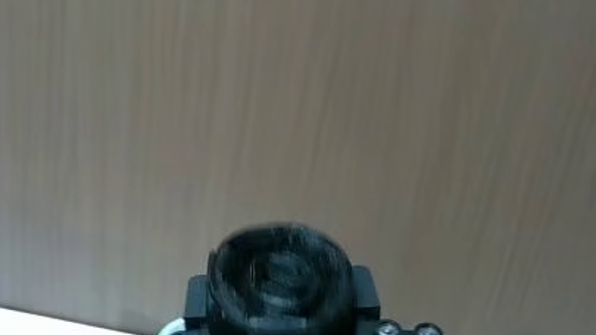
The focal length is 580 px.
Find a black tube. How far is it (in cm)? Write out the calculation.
Pixel: (280, 309)
Endpoints: (209, 322), (352, 313)
Size in the image = sqrt((352 - 209)^2 + (322 - 313)^2) = 143 px
Physical size: about 3.4 cm
Depth = focal length * physical size / size in the image = 580 * 3.4 / 143 = 13.8 cm
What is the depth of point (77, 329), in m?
0.507
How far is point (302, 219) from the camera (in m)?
0.454
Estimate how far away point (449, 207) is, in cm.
43.5
